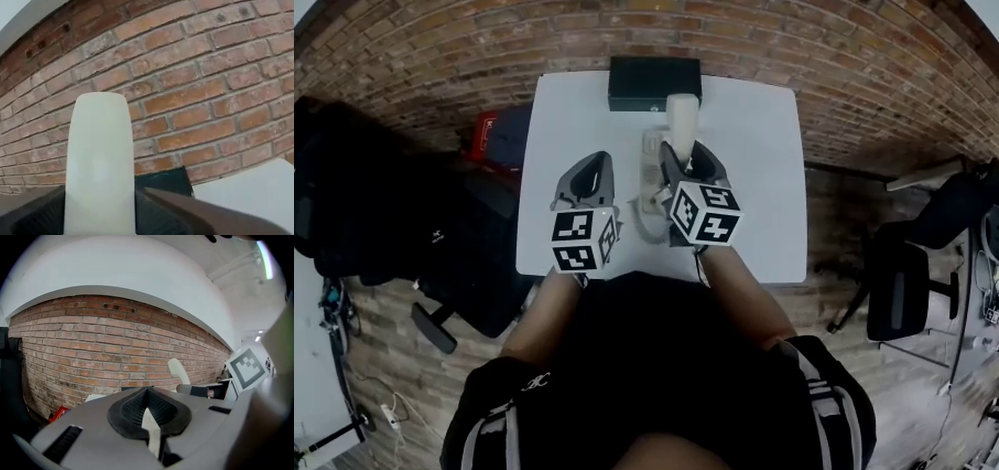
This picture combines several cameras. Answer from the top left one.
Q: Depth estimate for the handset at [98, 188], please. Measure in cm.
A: 8 centimeters
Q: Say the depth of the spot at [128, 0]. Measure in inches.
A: 15 inches
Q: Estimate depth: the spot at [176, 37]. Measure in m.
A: 0.39 meters
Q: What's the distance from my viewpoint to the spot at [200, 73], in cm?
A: 41 centimeters
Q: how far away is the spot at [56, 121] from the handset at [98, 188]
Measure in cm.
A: 48 centimeters
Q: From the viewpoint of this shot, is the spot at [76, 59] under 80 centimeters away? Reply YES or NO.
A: YES
